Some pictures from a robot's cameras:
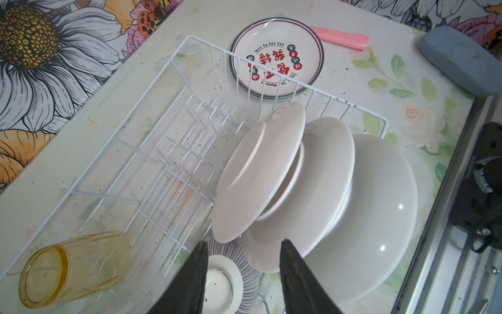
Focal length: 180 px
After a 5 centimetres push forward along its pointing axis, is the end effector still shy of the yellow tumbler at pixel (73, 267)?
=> yes
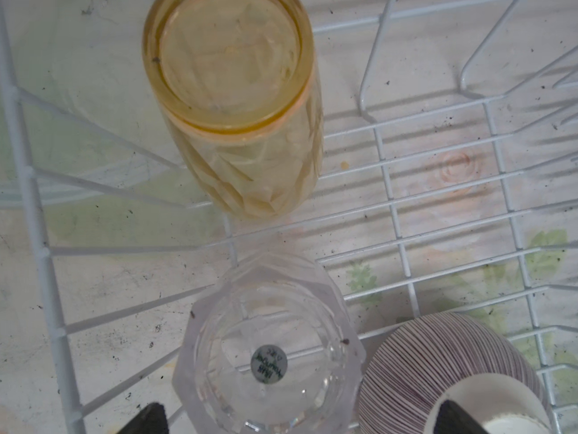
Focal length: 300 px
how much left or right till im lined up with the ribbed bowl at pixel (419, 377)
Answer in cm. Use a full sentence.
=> Lining my fingers up with the ribbed bowl at pixel (419, 377) takes a sideways move of 6.4 centimetres right.
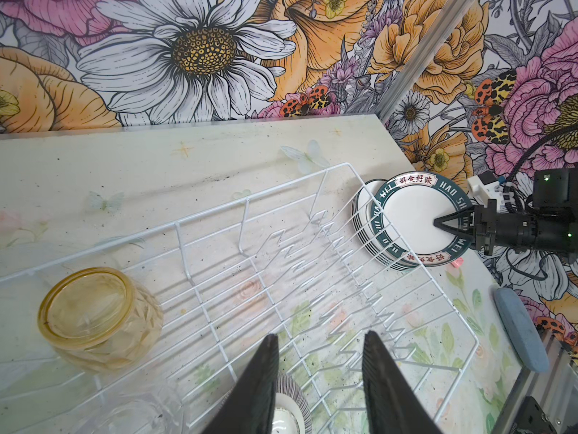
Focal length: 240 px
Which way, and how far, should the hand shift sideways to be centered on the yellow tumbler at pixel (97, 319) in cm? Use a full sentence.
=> Measured left/right from the fingertips, the yellow tumbler at pixel (97, 319) sits 18.5 centimetres left.
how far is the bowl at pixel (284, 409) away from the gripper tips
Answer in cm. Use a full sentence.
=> From the end effector fingertips to the bowl at pixel (284, 409) it is 21.2 centimetres.
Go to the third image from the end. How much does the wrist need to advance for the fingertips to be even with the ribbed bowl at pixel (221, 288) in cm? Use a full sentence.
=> The fingertips would draw level with the ribbed bowl at pixel (221, 288) after a forward move of 6.2 centimetres.
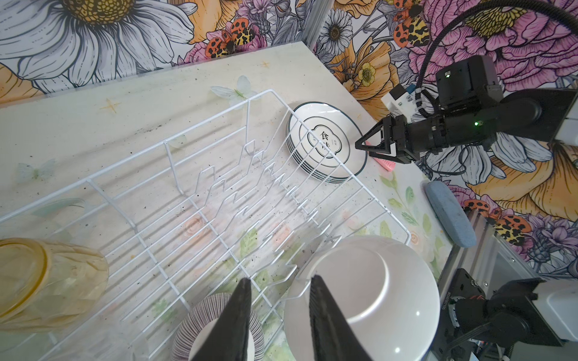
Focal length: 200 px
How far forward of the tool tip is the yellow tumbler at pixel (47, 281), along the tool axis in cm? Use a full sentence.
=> The forward distance from the fingertips along the approach axis to the yellow tumbler at pixel (47, 281) is 5.9 centimetres.
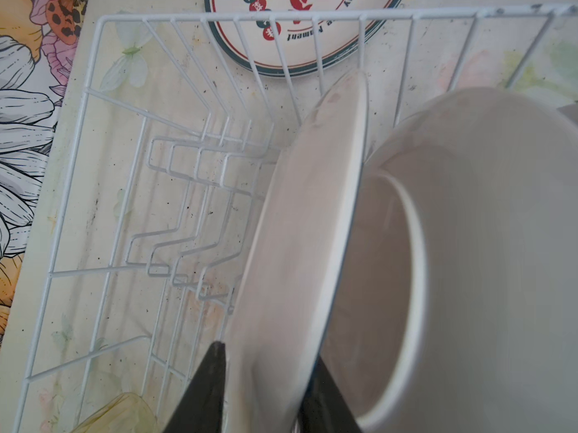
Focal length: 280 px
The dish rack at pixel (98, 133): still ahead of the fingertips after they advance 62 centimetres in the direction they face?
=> no
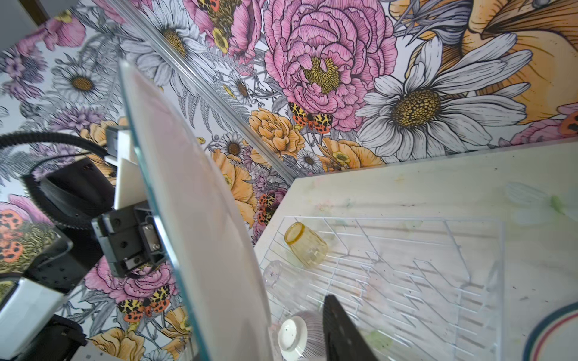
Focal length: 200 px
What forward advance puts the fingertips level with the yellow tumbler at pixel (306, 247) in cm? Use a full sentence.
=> The fingertips would draw level with the yellow tumbler at pixel (306, 247) after a forward move of 32.2 centimetres.
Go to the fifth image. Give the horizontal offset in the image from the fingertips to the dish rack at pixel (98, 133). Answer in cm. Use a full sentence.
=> With respect to the gripper tips, the lateral displacement of the dish rack at pixel (98, 133) is 21.8 centimetres left.
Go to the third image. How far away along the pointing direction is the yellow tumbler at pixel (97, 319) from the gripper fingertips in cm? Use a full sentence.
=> Ignoring sideways offset, the yellow tumbler at pixel (97, 319) is ahead of the fingertips along the approach axis by 8.4 centimetres.
